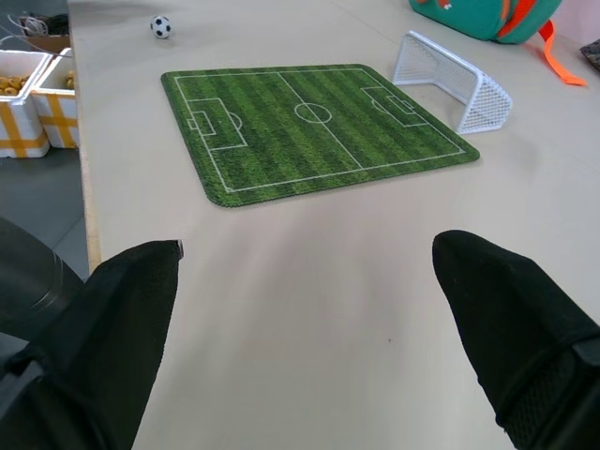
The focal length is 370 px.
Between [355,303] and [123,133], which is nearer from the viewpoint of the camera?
[355,303]

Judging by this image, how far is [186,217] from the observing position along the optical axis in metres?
0.216

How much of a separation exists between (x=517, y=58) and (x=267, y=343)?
579 mm

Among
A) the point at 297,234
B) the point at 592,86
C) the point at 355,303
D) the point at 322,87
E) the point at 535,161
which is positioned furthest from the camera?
the point at 592,86

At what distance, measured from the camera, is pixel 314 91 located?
356 mm

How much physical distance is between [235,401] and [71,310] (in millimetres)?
100

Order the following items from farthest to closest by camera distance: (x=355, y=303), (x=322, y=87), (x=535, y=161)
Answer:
1. (x=322, y=87)
2. (x=535, y=161)
3. (x=355, y=303)

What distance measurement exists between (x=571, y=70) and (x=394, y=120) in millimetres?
375

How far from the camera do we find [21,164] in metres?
1.254

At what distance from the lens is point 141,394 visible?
0.073 meters

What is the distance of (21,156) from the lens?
1253mm

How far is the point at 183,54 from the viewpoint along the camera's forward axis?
38.0 centimetres

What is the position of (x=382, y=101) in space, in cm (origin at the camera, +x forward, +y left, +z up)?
(35.9, -8.4, 12.0)

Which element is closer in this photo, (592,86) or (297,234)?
(297,234)

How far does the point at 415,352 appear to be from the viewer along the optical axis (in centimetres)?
16.9

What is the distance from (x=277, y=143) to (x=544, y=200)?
8.08 inches

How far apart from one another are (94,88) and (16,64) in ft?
4.431

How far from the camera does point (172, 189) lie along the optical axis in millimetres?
232

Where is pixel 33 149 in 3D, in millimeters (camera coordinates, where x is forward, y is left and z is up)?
(1248, 901, 257)

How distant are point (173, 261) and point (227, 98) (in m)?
0.257

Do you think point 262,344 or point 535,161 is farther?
point 535,161

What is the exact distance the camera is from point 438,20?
0.604m

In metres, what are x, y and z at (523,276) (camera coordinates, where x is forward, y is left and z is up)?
(0.070, -0.044, -0.010)
